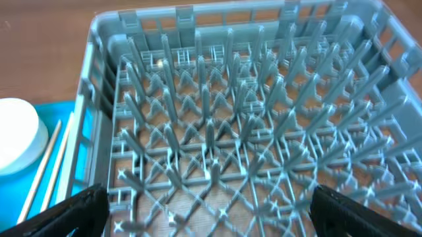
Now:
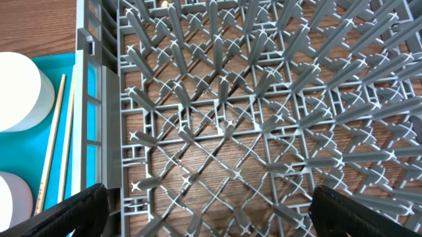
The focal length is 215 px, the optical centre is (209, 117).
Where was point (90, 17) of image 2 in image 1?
[94, 70]
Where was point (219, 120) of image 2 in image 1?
[207, 164]
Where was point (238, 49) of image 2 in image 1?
[224, 99]
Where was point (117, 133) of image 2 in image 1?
[104, 177]
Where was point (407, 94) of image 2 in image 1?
[377, 138]
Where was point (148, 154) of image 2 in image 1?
[134, 199]
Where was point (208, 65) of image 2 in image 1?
[197, 115]
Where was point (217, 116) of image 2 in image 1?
[204, 160]
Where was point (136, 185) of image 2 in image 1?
[118, 225]
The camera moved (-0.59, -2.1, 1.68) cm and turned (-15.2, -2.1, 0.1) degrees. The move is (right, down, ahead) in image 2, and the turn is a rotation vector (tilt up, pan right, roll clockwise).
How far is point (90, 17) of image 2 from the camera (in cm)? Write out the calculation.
Match in image 1: (94, 70)
Lens distortion: small
With the camera's turn undone = (94, 70) rotated by (15.2, 2.1, -0.1) degrees = (93, 7)
Disparity in y = 7 - 17 = -10 px
Pixels from centre = 7 - 117 = -110 px
Depth = (focal length × move down - pixels from centre × move ahead) / disparity = (215 × (-2.1) - (-110) × 1.68) / (-10) = (-451.5 - (-184.8)) / (-10) = -266.7 / (-10) = 26.7 cm
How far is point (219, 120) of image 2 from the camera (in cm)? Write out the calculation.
Match in image 1: (207, 164)
Lens distortion: small
With the camera's turn undone = (207, 164) rotated by (15.2, 2.1, -0.1) degrees = (215, 106)
Disparity in y = 106 - 120 = -14 px
Pixels from centre = 106 - 117 = -11 px
Depth = (focal length × move down - pixels from centre × move ahead) / disparity = (215 × (-2.1) - (-11) × 1.68) / (-14) = (-451.5 - (-18.48)) / (-14) = -433.02 / (-14) = 30.9 cm
